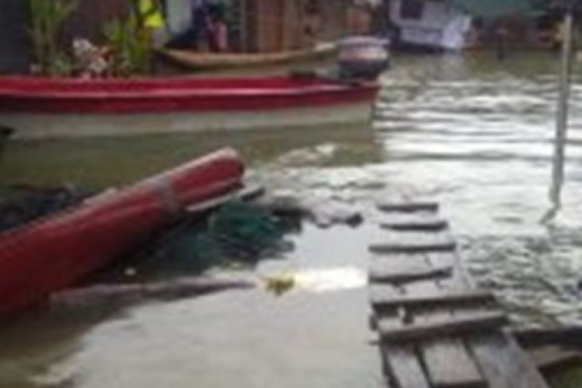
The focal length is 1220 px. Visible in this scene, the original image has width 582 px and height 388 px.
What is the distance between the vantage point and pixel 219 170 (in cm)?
1069

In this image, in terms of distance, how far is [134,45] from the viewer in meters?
19.8

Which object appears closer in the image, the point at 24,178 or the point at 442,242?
the point at 442,242

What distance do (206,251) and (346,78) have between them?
888 cm

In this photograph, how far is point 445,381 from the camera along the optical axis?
20.4 ft

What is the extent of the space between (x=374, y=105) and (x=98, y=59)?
170 inches

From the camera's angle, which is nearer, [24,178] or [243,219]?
[243,219]

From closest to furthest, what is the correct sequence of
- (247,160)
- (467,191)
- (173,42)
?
(467,191)
(247,160)
(173,42)

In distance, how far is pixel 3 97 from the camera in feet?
49.0

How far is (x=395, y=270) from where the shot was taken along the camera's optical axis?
865 cm

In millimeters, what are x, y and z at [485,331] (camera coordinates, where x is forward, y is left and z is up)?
(6923, -1108, -784)

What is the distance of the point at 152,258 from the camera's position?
9927mm

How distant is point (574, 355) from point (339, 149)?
9398mm

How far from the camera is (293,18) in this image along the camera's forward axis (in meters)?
30.8

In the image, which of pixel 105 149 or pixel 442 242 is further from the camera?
pixel 105 149

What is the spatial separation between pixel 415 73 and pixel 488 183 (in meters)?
16.7

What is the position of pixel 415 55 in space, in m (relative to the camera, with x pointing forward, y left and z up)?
(37.69, -3.85, 4.30)

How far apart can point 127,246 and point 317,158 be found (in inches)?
249

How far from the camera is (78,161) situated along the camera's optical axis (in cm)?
1485

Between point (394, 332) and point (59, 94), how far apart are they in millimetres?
9511

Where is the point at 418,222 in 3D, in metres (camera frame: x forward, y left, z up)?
(10.34, -1.09, -0.24)

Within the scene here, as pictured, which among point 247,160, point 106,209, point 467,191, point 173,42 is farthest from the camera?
point 173,42

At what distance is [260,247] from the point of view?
402 inches
